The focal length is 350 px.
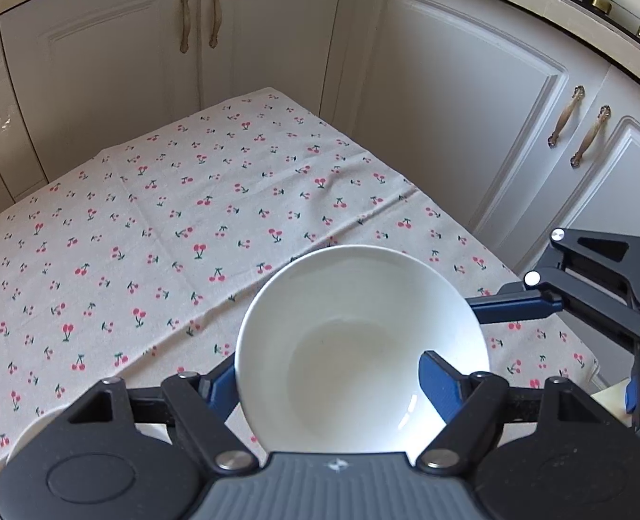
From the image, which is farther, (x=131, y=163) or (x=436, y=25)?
(x=436, y=25)

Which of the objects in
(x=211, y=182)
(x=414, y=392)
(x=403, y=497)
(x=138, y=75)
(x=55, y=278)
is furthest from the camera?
(x=138, y=75)

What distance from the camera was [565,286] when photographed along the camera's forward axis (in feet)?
0.40

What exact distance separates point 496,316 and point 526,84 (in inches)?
23.24

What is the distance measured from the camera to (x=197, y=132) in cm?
42.0

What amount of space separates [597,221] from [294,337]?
2.146 ft

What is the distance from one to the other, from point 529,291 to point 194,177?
13.72 inches

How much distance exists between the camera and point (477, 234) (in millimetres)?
781

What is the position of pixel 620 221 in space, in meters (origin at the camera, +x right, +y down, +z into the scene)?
(0.550, -0.078, 0.468)

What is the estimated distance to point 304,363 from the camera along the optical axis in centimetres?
15.2

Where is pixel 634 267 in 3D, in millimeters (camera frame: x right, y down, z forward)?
(132, 2, 104)

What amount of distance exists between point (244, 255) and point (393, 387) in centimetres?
20.1

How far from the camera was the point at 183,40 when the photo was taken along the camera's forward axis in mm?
551

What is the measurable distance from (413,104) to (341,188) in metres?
0.49

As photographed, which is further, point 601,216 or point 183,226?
point 601,216

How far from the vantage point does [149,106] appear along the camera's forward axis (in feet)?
2.00

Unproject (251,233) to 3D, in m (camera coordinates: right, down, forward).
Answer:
(-0.066, -0.026, 0.333)

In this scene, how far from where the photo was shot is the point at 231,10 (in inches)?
22.13

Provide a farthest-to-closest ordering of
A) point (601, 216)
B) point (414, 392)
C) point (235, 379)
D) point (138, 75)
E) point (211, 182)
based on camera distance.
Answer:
point (138, 75) > point (601, 216) > point (211, 182) > point (414, 392) > point (235, 379)

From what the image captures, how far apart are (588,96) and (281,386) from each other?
648 mm

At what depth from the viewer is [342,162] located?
408mm

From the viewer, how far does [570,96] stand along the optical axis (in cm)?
45.2
